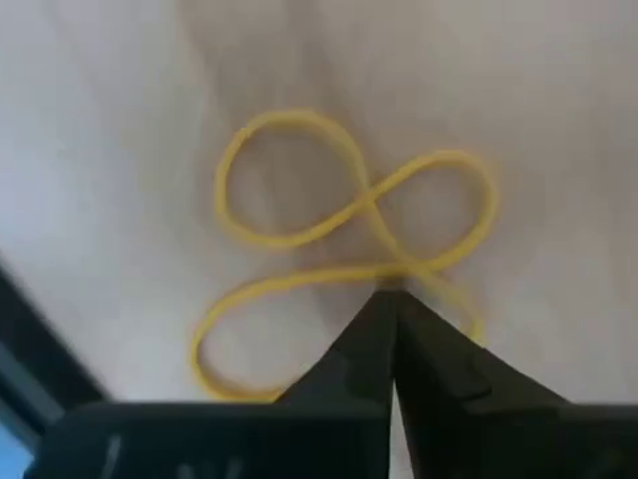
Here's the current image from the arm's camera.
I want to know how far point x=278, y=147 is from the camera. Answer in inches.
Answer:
Looks like 3.5 inches.
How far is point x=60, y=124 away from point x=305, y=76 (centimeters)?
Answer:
Around 5.0 centimeters, point to point.
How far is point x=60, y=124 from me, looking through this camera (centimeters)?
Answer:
Estimated at 9.0 centimeters.
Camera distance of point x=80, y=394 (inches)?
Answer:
It's 4.8 inches away.
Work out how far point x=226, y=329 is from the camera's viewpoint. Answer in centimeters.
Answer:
I'd say 10.9 centimeters.
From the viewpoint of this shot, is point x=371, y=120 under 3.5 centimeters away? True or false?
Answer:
false
